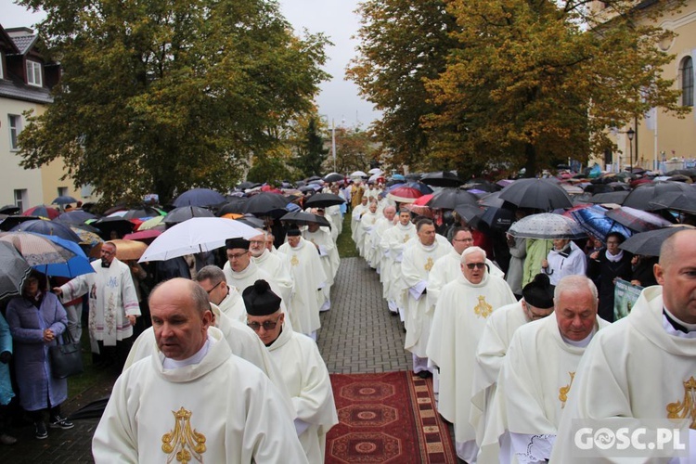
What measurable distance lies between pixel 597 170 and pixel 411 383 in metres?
23.2

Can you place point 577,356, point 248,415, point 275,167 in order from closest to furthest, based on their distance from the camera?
point 248,415
point 577,356
point 275,167

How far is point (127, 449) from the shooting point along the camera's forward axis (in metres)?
3.39

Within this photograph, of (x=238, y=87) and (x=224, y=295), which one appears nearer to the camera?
(x=224, y=295)

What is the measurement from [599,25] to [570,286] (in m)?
17.6

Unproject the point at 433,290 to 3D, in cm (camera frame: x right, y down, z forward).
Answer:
(101, 69, 782)

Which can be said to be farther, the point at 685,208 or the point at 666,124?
the point at 666,124

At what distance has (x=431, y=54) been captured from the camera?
83.0ft

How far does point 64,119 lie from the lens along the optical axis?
2045 centimetres

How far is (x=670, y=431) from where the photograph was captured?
9.45 ft

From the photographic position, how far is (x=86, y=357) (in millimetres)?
10422

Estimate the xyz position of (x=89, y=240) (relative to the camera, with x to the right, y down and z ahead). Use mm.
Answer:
(-3744, 128, 9641)

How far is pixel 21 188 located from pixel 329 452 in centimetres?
2728

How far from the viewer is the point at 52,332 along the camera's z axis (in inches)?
277

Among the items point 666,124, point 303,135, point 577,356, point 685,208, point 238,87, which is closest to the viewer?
point 577,356

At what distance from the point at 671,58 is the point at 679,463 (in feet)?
55.5

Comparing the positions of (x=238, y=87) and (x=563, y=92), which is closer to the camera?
(x=563, y=92)

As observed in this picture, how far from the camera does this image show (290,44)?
27.5m

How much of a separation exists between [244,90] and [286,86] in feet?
13.7

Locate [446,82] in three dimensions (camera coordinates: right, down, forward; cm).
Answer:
(251, -380, 1689)

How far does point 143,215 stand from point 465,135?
1031cm

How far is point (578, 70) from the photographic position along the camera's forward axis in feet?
48.9

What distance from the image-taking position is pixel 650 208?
8.11 metres
